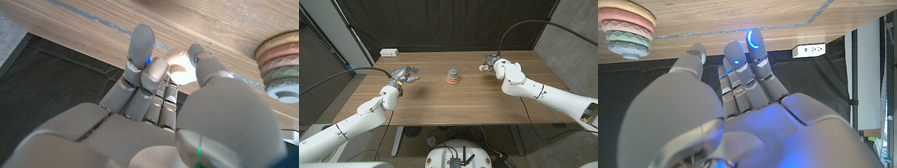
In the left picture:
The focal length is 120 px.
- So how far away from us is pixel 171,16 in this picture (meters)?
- 0.24 m
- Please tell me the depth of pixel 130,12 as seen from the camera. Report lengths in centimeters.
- 27 cm
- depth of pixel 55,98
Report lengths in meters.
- 0.49 m
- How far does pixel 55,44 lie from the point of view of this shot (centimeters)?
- 55 cm
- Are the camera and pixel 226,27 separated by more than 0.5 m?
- no
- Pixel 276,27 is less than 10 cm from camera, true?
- no
